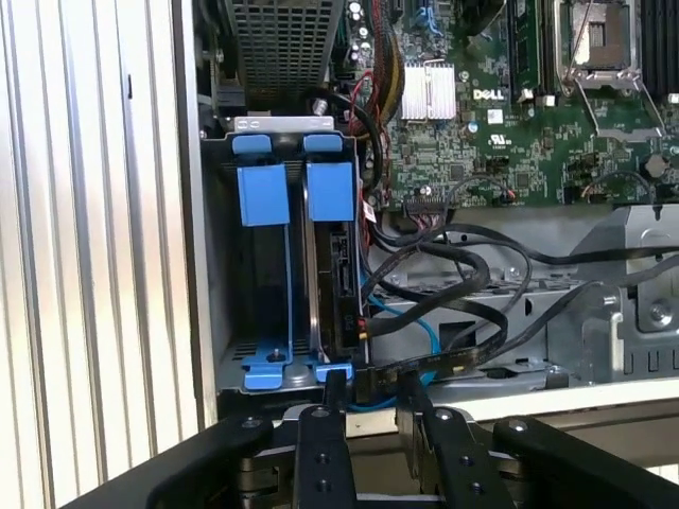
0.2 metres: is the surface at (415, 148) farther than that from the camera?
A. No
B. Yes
B.

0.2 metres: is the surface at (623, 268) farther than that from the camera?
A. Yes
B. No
A.

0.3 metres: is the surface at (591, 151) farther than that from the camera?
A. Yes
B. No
A.

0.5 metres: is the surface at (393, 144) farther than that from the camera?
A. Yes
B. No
B.

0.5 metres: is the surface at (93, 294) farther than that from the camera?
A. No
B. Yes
A.

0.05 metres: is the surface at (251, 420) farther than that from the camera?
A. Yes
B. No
A.

